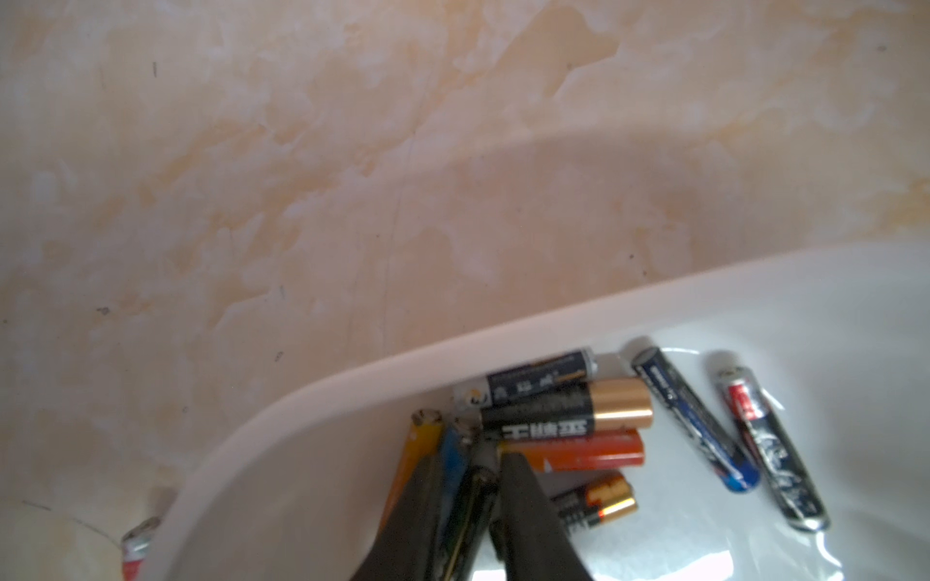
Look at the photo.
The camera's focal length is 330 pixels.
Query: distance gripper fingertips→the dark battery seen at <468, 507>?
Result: 0.009 meters
